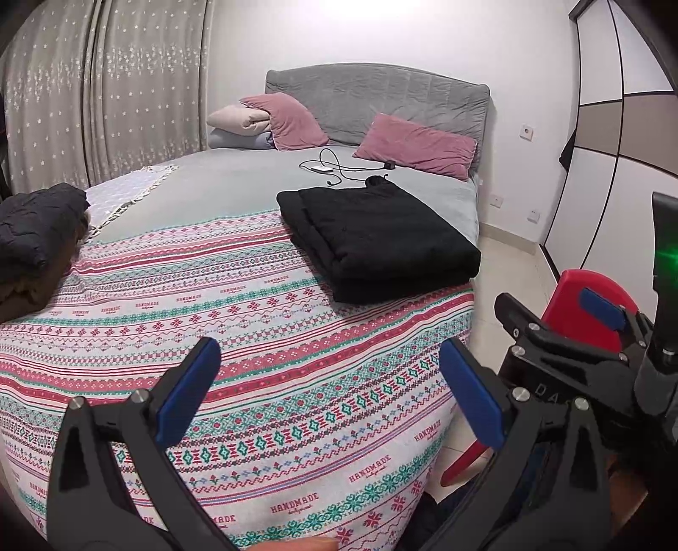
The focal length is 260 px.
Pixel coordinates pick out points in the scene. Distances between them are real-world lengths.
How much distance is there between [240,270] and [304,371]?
0.210m

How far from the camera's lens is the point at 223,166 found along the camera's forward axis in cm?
100.5

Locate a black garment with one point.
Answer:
(376, 241)

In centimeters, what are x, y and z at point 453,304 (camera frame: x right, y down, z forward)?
(19.8, 5.4, 37.9)

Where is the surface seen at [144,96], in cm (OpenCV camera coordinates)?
(-175.5, -164.8, 160.1)

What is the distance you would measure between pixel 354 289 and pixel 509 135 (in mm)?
1725

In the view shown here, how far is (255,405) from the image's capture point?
0.220m

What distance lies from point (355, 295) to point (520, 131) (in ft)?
5.772

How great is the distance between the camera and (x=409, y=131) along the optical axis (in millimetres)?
1436

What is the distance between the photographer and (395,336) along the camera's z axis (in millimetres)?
318

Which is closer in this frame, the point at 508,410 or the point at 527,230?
the point at 508,410

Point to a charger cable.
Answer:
(334, 169)

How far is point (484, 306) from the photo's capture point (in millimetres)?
1081

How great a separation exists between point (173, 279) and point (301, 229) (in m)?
0.233

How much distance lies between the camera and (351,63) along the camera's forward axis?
1515 mm

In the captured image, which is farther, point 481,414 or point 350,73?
point 350,73

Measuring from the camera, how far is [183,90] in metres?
1.954

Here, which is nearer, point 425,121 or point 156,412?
point 156,412

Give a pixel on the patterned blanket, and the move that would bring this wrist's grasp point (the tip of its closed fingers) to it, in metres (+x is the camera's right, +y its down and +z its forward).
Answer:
(237, 339), offset (-0.106, 0.047, 0.157)

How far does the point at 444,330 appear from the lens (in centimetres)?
33.1
